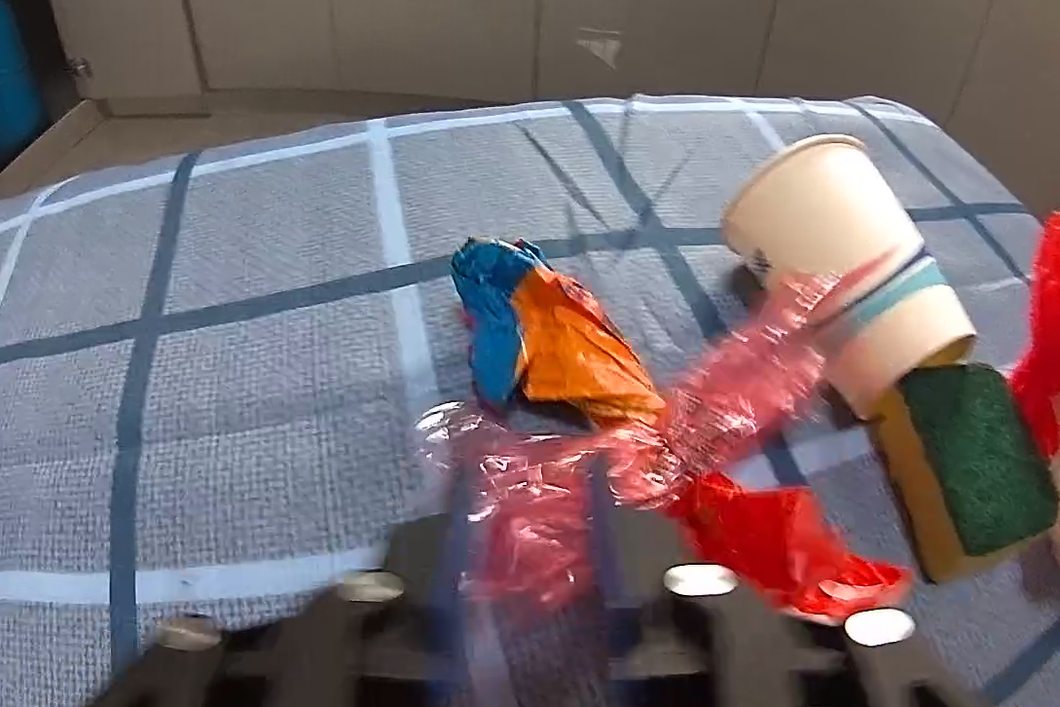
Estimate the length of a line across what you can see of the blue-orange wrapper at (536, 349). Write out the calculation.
Actual span ≈ 4.4 cm
Edges: (478, 394), (598, 302)
Span in pixels = sqrt((598 - 478)^2 + (394 - 302)^2) = 151 px
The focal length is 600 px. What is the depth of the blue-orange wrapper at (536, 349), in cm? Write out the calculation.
Distance = focal length * actual span / span in pixels = 600 * 4.4 / 151 = 17.5 cm
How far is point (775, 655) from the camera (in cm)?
6.1
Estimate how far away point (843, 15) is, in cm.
87.6
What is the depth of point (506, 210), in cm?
24.8
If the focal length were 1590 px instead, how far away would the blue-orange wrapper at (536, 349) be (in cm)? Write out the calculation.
Distance = focal length * actual span / span in pixels = 1590 * 4.4 / 151 = 46.3 cm
